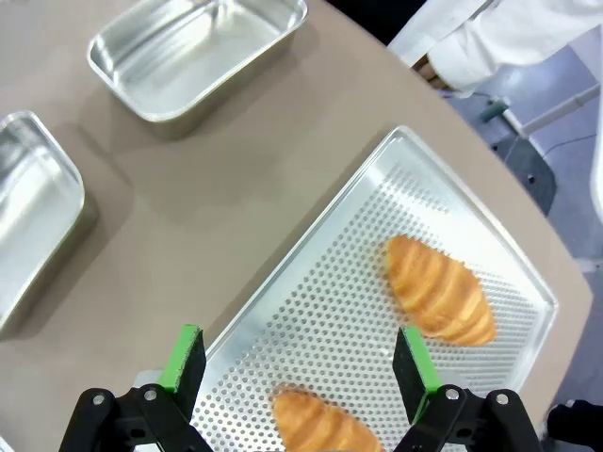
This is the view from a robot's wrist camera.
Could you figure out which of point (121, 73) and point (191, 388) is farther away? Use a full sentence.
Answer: In terms of distance to the camera, between point (121, 73) and point (191, 388) the larger belongs to point (121, 73).
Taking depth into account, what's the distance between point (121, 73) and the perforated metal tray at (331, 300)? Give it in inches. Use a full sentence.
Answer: Between point (121, 73) and the perforated metal tray at (331, 300), the distance is 11.5 inches.
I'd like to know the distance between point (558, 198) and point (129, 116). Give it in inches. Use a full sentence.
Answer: The Euclidean distance from point (558, 198) to point (129, 116) measures 80.8 inches.
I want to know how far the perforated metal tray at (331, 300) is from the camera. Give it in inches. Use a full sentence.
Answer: Judging by eye, the perforated metal tray at (331, 300) is 11.4 inches from the camera.
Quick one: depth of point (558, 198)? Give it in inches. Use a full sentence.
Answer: The depth of point (558, 198) is 61.1 inches.
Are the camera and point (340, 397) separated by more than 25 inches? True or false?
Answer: False.
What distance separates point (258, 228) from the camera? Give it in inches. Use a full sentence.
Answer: In this image, the depth of point (258, 228) is roughly 11.4 inches.
